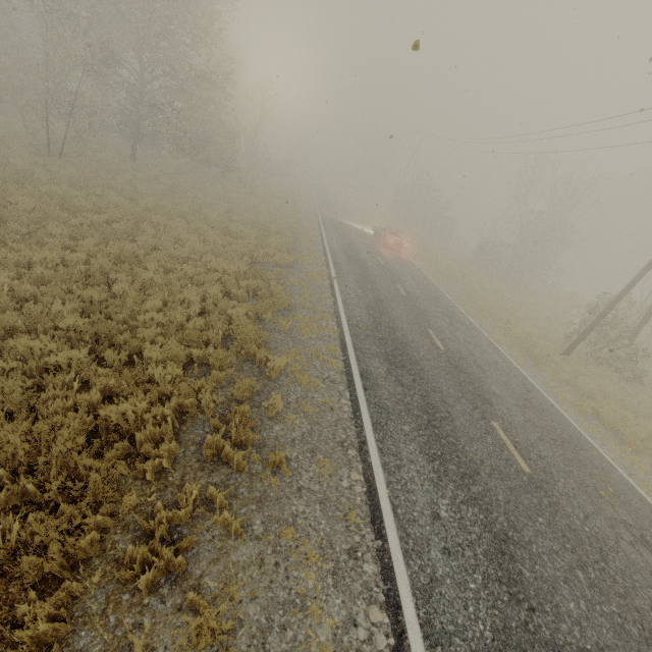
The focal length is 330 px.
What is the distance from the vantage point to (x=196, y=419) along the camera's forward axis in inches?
233

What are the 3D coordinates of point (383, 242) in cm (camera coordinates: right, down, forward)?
(466, -673, 2641)

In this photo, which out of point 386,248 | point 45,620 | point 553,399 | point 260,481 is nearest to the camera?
point 45,620

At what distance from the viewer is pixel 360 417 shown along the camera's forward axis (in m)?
7.16

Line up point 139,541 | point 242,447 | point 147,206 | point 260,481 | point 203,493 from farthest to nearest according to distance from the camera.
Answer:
point 147,206 > point 242,447 > point 260,481 > point 203,493 > point 139,541

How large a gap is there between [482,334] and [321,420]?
1078 centimetres

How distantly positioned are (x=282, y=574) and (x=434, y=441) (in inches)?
163

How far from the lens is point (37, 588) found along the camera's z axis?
3.50m

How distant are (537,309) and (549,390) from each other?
14489 millimetres

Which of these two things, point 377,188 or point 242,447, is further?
point 377,188

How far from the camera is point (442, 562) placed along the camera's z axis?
479 cm

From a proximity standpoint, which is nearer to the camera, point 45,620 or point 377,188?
point 45,620

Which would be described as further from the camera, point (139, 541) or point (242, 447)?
point (242, 447)

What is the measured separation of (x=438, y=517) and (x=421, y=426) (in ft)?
7.13

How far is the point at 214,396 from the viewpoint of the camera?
592cm

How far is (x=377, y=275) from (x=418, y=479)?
1277 centimetres

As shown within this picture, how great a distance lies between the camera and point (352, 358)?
364 inches

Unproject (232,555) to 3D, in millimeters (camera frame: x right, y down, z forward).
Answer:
(-1198, 2954, 4191)

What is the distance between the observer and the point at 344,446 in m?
6.41

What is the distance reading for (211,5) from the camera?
20.4 metres

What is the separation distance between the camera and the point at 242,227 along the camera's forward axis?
55.2 ft

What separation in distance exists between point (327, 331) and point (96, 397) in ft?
21.0
